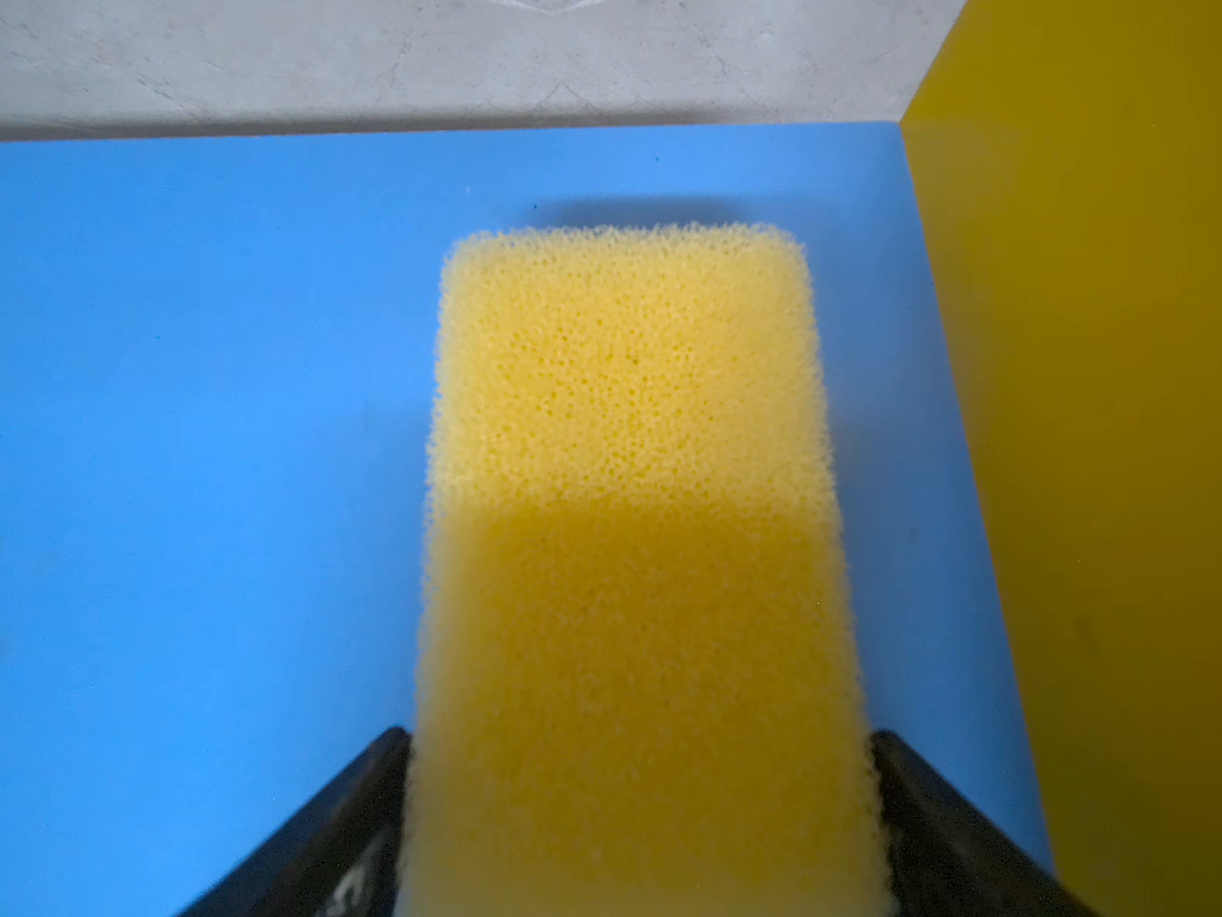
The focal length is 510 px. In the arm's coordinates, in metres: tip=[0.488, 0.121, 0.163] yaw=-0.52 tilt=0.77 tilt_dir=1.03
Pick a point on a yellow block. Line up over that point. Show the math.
Yellow block: pixel (1160, 157)
Going straight down, the gripper lands at: (650, 744)
Offset right in the image ≈ 0.071 m
Offset up in the image ≈ 0.082 m
Image right, in the arm's axes = (cos(yaw), sin(yaw)) = (cos(-0.52), sin(-0.52)) = (0.868, -0.497)
Image up, in the arm's axes = (-sin(yaw), cos(yaw)) = (0.497, 0.868)
Move = offset right * image right + offset up * image up = 0.071 * (0.868, -0.497) + 0.082 * (0.497, 0.868) = (0.102, 0.036) m
Target = tip + move = (0.488, 0.121) + (0.102, 0.036) = (0.590, 0.157) m
Distance to move = sqrt(0.102^2 + 0.036^2) = 0.108 m
Lined up before moving (within 0.02 m)? 0.108 >= 0.02, so no
